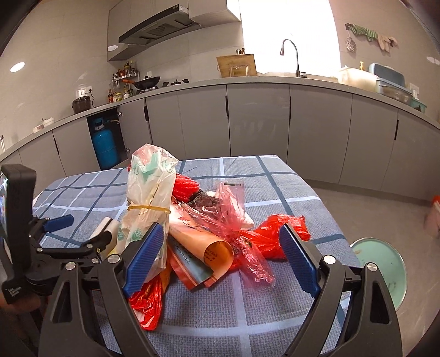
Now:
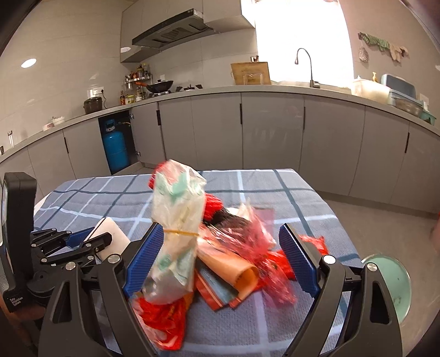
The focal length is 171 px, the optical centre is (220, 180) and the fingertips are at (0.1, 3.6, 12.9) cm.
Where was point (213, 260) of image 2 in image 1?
[186, 237]
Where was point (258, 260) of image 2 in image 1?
[231, 237]
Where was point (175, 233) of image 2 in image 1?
[145, 209]
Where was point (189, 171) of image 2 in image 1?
[161, 151]
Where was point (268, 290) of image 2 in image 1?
[244, 269]
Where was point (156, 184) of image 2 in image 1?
[131, 166]
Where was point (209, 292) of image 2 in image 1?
[184, 270]
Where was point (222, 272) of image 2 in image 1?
[195, 249]
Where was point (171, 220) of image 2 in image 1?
[143, 197]
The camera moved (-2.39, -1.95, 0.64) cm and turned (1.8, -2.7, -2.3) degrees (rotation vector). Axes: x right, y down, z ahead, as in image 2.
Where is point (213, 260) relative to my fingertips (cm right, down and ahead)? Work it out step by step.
In image 1: (186, 237)
Lens distortion: too large to triangulate
Depth: about 15.2 cm
Right of the camera: about -0.6 cm
Down from the camera: about 7.8 cm
From the fingertips = (right, down, depth) - fingertips = (-0.6, 7.8, 15.2) - (0.1, 3.6, 12.9) = (-0.7, 4.2, 2.3) cm
Between the fingers? no
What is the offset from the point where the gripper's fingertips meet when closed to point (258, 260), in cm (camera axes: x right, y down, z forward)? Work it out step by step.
In image 1: (231, 237)
Lens distortion: too large to triangulate
Depth: about 16.4 cm
Right of the camera: about 4.1 cm
Down from the camera: about 8.5 cm
From the fingertips = (right, down, depth) - fingertips = (4.1, 8.5, 16.4) - (0.1, 3.6, 12.9) = (4.0, 4.9, 3.5) cm
Between the fingers? no
